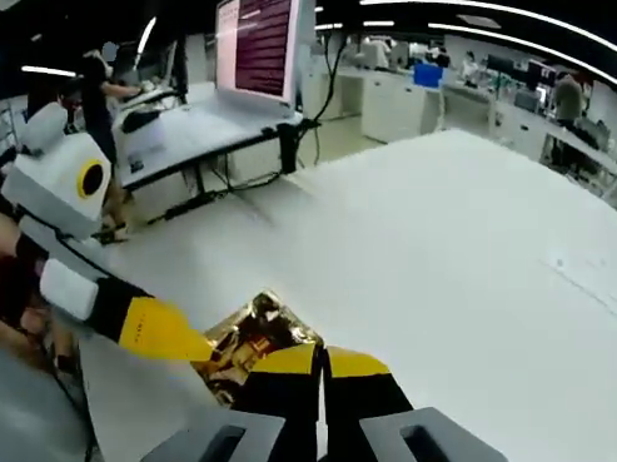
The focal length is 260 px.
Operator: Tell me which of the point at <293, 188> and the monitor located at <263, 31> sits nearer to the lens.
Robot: That would be the monitor located at <263, 31>.
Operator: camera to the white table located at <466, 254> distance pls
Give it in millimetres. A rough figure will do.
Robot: About 315 mm.
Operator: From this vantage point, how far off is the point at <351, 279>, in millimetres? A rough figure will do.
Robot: Approximately 292 mm.
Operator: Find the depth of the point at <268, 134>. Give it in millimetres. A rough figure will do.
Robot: Around 343 mm.
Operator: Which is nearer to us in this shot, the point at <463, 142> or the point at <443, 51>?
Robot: Looks like the point at <463, 142>.
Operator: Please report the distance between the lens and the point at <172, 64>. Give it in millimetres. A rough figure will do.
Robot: It's 981 mm away.
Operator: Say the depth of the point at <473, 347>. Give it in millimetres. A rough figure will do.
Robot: Its depth is about 206 mm.
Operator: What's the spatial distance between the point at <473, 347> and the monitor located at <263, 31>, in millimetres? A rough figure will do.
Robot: Roughly 512 mm in a straight line.
